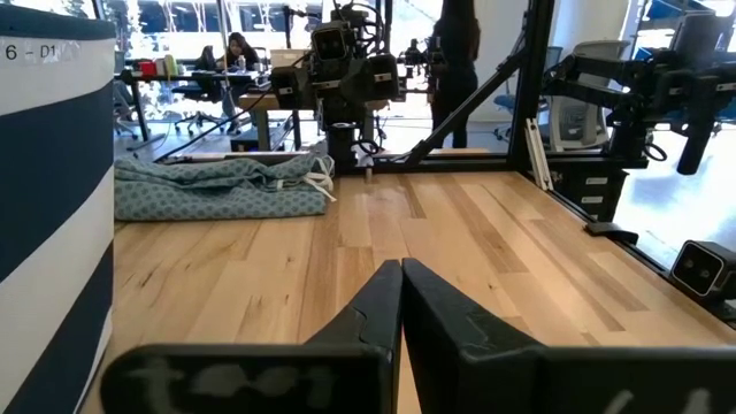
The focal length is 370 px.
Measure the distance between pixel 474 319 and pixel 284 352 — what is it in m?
0.04

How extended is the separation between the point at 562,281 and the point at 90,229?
1.450 feet

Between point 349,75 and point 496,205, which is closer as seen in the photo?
point 349,75

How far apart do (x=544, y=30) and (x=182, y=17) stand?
3.83m

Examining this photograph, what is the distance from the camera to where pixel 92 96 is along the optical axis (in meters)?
0.21

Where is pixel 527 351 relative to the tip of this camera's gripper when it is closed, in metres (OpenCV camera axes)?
(0.007, -0.003, -0.068)

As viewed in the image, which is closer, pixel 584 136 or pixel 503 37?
pixel 584 136

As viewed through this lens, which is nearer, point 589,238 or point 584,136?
point 589,238

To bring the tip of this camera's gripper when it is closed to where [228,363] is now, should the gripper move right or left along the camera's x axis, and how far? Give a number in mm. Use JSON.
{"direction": "left", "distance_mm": 23}

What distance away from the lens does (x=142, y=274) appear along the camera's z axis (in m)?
0.42

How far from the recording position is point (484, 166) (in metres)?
0.78

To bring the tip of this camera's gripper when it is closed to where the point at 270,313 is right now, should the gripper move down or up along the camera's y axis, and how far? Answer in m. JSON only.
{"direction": "down", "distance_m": 0.081}

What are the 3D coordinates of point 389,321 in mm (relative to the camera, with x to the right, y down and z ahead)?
(3, 20, 68)

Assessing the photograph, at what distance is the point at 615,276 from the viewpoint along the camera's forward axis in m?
0.42

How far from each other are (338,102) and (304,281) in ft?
1.25

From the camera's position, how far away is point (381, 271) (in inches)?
3.71

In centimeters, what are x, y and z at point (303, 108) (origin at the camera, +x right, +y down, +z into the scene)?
(-10.6, -16.1, 58.7)

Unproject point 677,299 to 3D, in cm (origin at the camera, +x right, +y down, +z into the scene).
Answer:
(31.8, 9.2, 38.1)

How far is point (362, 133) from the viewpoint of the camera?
2.430 feet

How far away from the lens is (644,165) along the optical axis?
810 millimetres

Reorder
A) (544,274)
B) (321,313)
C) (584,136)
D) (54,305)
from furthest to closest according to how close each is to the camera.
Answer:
(584,136) → (544,274) → (321,313) → (54,305)

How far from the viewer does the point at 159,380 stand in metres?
0.04

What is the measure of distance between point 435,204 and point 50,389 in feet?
1.69

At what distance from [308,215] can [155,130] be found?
4.04 m

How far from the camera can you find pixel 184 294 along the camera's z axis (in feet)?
1.28

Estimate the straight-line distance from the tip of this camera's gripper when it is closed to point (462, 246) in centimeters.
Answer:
39.3

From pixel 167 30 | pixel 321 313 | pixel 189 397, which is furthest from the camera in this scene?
pixel 167 30
